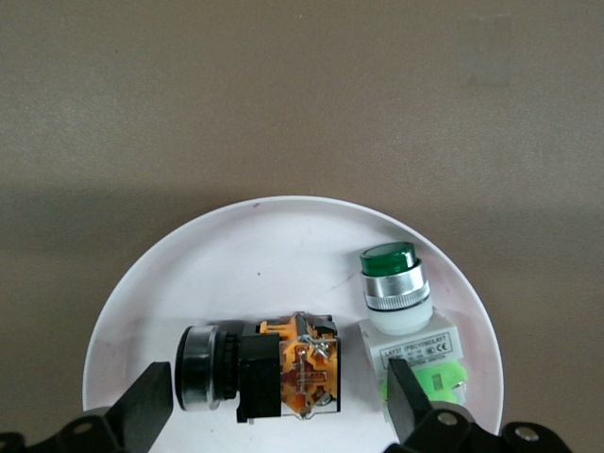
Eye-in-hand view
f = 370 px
Measured from the camera, the orange switch @ 283,368 is 5.9 in away.
Looking through the camera, the glossy pink plate @ 283,236 is about 6.5 in away.
The depth at the point at 579,344 is 7.0 in.
Between the point at 419,410 and the point at 379,199, the greater distance from the camera belongs to the point at 379,199.
The camera sees the point at 464,108 at a depth of 6.4 in.
The picture puts the point at 104,353 at a depth of 6.4 in.
Looking through the camera, the point at 333,402 is about 6.0 in away.
